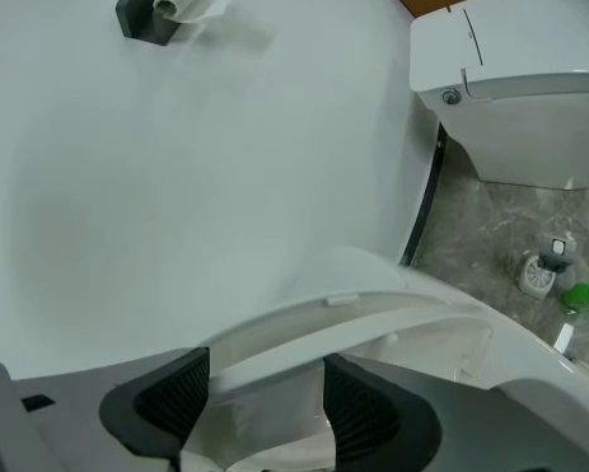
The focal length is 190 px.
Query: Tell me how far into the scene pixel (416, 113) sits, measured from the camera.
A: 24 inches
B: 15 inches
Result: A
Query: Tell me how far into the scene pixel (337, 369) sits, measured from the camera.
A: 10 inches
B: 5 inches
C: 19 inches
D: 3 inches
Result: D
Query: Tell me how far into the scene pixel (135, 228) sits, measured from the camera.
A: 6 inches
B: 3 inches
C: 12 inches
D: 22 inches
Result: C
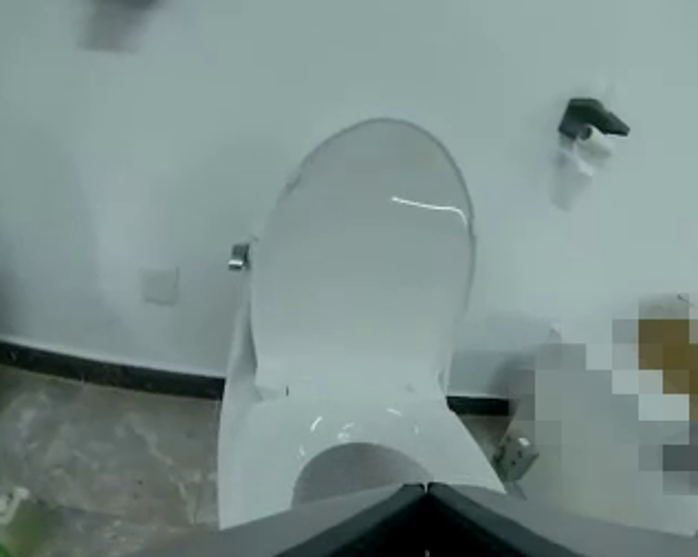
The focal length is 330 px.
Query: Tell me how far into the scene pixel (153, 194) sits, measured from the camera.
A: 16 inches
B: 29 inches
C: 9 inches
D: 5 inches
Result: B
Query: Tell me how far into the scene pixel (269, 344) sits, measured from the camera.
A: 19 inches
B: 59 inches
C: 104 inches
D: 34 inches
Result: A
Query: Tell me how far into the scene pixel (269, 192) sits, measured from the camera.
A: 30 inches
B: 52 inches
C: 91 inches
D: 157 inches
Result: A
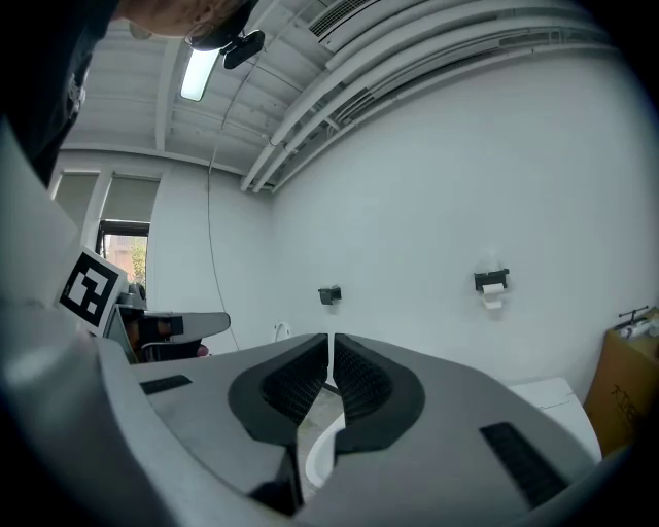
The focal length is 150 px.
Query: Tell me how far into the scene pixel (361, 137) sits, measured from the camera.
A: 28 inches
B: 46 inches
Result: B
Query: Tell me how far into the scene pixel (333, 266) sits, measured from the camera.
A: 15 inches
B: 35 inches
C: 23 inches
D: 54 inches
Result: D
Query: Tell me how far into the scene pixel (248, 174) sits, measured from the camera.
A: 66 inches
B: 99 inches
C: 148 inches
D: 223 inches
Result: A
